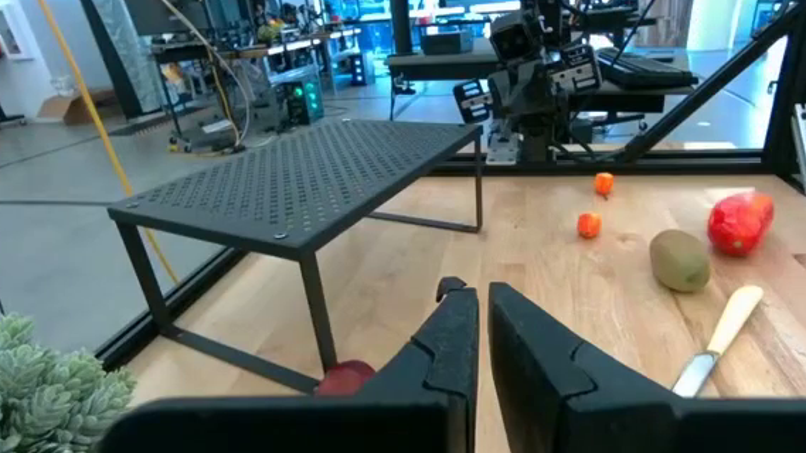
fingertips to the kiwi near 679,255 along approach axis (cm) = 30.4
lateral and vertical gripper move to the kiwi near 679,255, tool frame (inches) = 8.7 to the right and 5.0 down
